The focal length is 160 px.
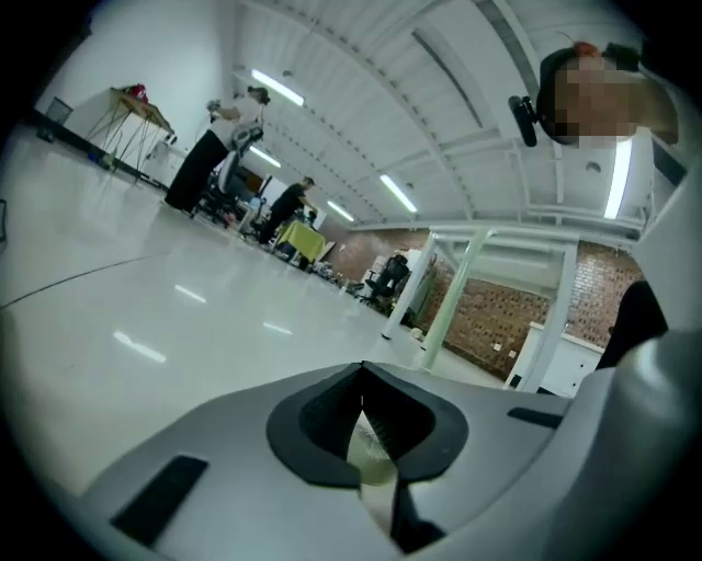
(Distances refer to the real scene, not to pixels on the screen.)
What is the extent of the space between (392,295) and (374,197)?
10.851ft

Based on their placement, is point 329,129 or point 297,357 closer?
point 297,357

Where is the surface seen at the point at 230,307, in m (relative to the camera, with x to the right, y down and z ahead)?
(-0.323, 0.067, 0.363)

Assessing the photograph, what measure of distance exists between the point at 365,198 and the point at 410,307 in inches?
154.64

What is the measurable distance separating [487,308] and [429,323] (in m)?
1.041

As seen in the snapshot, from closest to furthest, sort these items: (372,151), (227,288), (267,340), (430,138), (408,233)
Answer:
(267,340), (227,288), (430,138), (372,151), (408,233)

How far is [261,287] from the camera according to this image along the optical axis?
0.675m

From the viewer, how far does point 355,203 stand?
18.086 ft

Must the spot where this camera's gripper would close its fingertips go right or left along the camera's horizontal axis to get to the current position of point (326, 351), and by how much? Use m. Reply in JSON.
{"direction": "left", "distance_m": 0.094}

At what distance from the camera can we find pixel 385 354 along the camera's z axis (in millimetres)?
666

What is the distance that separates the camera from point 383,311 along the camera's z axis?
3.241 meters

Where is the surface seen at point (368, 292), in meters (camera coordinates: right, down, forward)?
(0.238, 0.239, 3.684)

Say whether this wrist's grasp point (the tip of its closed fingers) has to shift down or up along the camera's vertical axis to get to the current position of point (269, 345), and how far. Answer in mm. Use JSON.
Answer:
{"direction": "down", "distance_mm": 83}

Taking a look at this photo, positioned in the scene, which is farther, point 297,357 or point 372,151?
point 372,151

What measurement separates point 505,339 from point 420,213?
12.142 feet

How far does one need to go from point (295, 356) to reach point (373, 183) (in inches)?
185.47

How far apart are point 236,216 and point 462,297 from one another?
6.349 metres

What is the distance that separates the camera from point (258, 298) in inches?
21.09

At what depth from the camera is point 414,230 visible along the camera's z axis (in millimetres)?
4283

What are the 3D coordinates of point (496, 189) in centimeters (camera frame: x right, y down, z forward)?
(245.8, -164.0, 220.7)

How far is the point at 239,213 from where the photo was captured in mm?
4383

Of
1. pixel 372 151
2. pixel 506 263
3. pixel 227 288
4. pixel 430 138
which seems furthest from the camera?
pixel 372 151

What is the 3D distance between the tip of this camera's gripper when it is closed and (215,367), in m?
0.229

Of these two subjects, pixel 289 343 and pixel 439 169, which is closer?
pixel 289 343

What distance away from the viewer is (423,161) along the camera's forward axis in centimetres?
260.6

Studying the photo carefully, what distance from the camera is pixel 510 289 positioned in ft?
6.835

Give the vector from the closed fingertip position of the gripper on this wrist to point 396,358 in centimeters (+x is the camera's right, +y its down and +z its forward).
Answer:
(16.1, 28.2, 56.0)
